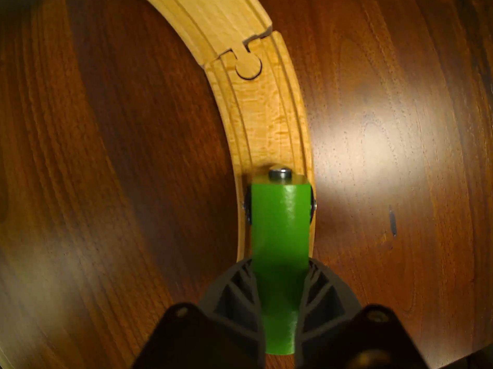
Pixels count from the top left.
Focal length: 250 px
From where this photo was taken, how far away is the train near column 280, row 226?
9.6 centimetres.
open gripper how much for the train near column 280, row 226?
2.3 centimetres.
